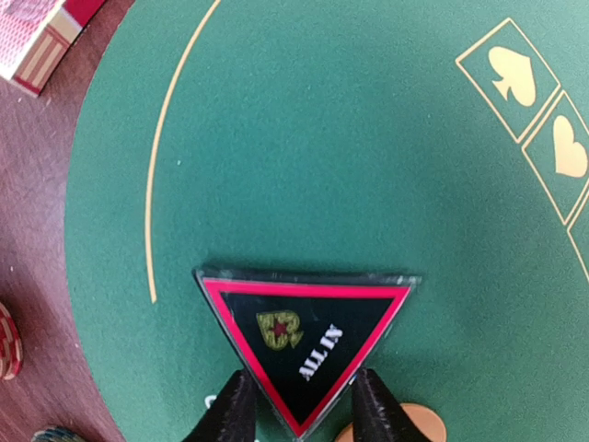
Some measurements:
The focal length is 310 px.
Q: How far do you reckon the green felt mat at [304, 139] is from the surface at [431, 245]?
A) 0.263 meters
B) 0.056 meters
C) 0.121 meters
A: B)
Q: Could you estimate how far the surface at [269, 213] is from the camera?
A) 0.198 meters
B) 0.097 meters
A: B)
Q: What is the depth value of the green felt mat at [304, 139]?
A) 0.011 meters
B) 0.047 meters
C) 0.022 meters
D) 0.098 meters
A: D)
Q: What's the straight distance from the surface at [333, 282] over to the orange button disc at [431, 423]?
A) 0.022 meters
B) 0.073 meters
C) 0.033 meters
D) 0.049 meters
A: B)
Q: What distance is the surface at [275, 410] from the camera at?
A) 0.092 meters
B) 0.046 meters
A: A)
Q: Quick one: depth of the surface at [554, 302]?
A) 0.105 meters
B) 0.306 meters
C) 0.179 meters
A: A)
